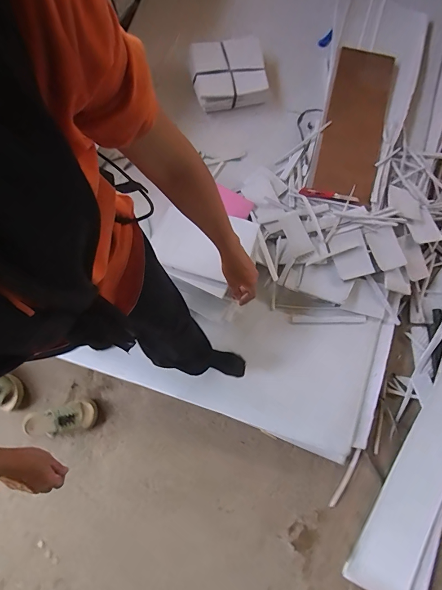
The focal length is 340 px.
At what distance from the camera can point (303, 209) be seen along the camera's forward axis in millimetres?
1250

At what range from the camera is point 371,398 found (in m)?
1.227

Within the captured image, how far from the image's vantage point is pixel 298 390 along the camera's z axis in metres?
1.182

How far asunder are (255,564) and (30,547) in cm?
74.7

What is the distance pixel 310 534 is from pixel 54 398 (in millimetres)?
1007

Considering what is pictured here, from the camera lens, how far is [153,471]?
119.3 centimetres

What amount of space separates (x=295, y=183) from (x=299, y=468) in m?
1.047

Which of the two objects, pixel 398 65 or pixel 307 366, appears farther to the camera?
pixel 398 65

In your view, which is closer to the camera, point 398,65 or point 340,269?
point 340,269

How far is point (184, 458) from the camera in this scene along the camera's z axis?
120.3 centimetres

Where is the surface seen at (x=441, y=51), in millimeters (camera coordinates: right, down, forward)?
(901, -994, 1390)

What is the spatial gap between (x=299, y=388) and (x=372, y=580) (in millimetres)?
642

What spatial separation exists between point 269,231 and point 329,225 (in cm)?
21.6

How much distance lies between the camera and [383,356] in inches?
49.79

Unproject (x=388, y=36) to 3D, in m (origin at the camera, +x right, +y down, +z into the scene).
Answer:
(0.685, -1.059, 1.392)

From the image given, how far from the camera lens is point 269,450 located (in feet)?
3.950

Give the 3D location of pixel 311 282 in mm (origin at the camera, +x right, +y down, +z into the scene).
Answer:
(322, -46, 1213)

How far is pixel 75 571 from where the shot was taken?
1110 mm

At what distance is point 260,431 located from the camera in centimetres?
121.1

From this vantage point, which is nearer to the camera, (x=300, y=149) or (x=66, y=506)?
(x=66, y=506)

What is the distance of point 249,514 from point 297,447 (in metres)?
0.277
